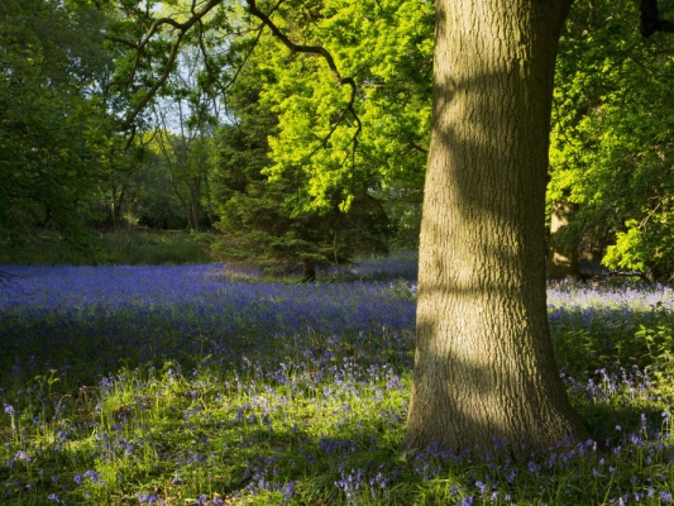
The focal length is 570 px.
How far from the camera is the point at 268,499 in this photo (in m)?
3.64

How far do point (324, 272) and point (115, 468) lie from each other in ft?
53.7

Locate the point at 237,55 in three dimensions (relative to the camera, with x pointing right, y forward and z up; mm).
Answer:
(-1586, 8983, 3143)

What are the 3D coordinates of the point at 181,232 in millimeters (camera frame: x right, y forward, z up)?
(-10722, 38989, 1438)

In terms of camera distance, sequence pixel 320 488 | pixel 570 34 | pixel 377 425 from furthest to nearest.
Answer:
pixel 570 34, pixel 377 425, pixel 320 488

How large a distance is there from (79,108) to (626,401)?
21.4ft

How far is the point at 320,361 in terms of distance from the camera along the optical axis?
6.83m

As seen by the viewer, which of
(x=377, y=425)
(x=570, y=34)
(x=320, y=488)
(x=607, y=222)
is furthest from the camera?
(x=607, y=222)

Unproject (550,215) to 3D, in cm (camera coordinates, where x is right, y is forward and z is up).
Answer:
(693, 1834, 121)

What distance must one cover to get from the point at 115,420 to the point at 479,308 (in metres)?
3.60

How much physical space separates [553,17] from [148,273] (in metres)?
17.9

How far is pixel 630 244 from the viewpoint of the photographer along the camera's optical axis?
32.6 feet

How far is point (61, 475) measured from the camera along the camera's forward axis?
163 inches

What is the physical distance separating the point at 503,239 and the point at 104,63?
29056mm

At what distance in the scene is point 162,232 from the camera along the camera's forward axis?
127 feet

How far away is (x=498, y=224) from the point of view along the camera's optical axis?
3.94 metres

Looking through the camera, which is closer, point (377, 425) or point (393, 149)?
point (377, 425)

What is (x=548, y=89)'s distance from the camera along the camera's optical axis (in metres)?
4.06

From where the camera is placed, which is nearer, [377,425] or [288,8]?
[377,425]

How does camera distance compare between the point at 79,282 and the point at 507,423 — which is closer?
the point at 507,423

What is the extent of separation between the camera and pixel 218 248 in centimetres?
1884

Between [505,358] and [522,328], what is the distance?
0.82ft

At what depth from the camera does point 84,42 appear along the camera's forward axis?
17.5 metres
